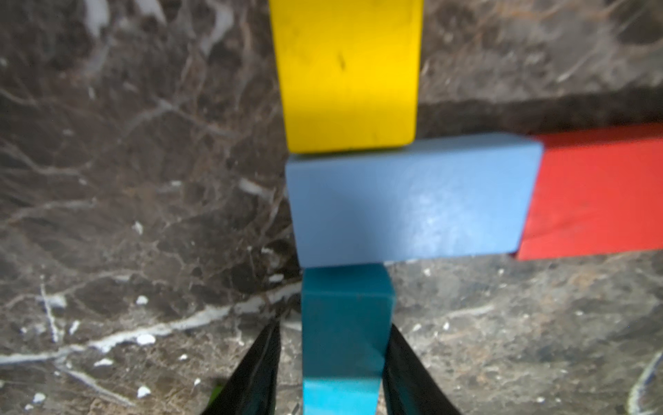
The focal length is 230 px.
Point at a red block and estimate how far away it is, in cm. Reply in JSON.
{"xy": [597, 199], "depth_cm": 5.6}
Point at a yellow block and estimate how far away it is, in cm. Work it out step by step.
Pixel: (346, 45)
Edge pixels: (278, 76), (418, 76)
Size in pixels = 418 - 278 = 140 px
Actual size ≈ 2.9 cm
Distance from the camera = focal length * actual size / size in pixels = 230 * 2.9 / 140 = 4.8 cm
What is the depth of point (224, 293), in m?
0.088
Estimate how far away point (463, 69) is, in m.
0.060
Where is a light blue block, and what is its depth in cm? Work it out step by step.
Pixel: (433, 197)
Edge pixels: (291, 209), (532, 190)
Size in pixels = sqrt((532 - 291)^2 + (209 - 190)^2) = 242 px
Actual size ≈ 5.8 cm
Distance from the camera = focal length * actual size / size in pixels = 230 * 5.8 / 242 = 5.5 cm
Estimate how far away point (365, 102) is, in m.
0.049
